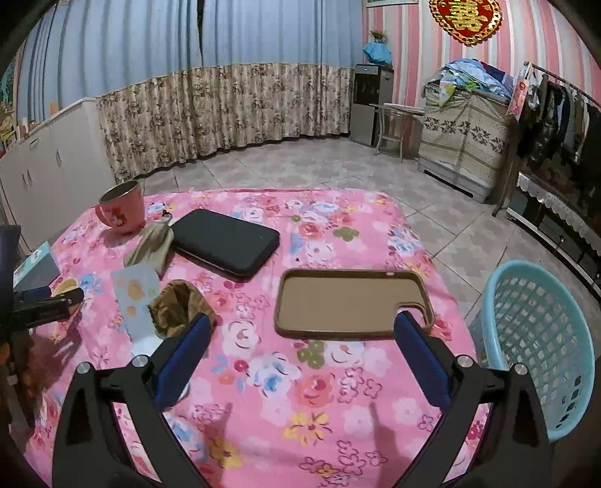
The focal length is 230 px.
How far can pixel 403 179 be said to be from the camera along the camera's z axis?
66.09 inches

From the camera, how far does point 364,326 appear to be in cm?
18.9

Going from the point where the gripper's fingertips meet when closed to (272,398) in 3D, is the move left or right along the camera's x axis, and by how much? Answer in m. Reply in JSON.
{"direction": "left", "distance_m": 0.022}

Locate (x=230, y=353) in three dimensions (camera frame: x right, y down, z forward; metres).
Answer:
(-0.059, 0.088, 0.171)

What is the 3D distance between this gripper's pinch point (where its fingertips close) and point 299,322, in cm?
7.1

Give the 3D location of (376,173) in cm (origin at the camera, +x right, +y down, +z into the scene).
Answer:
(61.4, -60.1, 176.5)

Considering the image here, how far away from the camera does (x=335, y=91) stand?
2.294 metres

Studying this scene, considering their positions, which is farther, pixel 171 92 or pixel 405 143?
pixel 405 143

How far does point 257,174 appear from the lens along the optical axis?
1.690 m

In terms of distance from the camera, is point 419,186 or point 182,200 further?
point 419,186

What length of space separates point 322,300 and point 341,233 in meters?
0.109

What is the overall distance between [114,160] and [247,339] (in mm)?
2251

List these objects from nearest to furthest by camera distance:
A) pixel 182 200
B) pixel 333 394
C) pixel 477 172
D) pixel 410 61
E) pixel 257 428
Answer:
pixel 257 428 → pixel 333 394 → pixel 182 200 → pixel 477 172 → pixel 410 61

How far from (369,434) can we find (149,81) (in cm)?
240.8

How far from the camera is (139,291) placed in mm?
179

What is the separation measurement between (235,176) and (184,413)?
1.738 meters

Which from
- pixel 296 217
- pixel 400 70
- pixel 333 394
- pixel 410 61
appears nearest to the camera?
pixel 333 394

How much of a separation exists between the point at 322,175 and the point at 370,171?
0.435 meters

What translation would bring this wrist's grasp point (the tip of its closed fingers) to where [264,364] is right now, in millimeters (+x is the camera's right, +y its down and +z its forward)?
(-30, 56, 36)

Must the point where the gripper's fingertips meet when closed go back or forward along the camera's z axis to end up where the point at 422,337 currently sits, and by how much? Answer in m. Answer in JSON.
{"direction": "back", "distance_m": 0.047}

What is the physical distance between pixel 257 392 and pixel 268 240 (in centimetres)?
16.5

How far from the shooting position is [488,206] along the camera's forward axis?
1441 millimetres

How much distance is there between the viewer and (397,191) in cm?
149.9

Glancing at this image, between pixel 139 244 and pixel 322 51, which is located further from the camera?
pixel 322 51

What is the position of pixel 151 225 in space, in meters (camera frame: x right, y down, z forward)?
(-0.186, -0.027, 0.245)

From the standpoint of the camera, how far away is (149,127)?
157.2 cm

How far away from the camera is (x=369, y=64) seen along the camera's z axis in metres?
1.932
